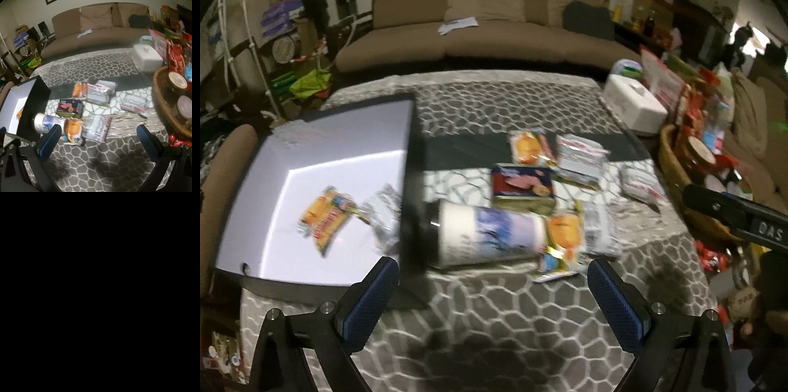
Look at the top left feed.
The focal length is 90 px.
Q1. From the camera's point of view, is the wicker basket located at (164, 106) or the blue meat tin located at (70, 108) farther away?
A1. blue meat tin

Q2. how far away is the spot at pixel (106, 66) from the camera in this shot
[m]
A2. 0.48

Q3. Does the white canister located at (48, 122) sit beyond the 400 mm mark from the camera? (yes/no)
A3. No.

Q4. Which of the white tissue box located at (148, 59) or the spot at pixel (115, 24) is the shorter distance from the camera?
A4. white tissue box located at (148, 59)

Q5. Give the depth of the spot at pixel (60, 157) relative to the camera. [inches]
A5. 9

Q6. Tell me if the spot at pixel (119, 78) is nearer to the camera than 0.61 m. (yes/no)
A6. Yes.

